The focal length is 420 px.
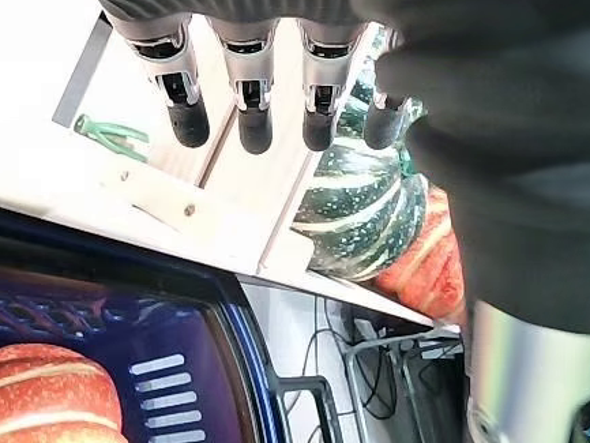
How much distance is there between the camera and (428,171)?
0.064m

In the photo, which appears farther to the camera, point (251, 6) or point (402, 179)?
point (402, 179)

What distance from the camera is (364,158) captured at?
0.914 ft

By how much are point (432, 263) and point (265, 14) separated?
1.231 ft

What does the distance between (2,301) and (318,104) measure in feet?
0.819

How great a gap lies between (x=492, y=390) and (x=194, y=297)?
0.265 meters

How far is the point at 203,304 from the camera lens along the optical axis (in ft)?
1.068

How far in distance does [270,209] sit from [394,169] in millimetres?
105

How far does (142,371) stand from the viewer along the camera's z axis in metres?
0.358

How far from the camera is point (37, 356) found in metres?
0.291

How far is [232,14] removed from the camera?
86 mm

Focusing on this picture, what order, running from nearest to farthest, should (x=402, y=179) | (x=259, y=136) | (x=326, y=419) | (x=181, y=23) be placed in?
(x=181, y=23) < (x=259, y=136) < (x=402, y=179) < (x=326, y=419)

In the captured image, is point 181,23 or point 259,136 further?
point 259,136

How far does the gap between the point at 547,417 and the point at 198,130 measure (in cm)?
14.1

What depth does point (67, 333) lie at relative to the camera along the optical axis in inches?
12.44

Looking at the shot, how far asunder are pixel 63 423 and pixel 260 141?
22.2cm

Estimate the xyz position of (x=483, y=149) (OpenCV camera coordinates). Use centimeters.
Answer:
(2.4, -0.9, 5.5)

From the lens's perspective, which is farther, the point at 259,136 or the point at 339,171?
the point at 339,171

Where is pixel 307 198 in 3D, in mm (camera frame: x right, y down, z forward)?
(8, -15, 271)

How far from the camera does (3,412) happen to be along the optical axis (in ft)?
0.823

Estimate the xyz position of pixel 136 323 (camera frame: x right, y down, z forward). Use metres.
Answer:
(-0.125, 0.081, 0.334)

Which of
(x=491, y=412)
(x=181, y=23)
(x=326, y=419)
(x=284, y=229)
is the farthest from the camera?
(x=326, y=419)

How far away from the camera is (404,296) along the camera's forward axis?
44.0 centimetres
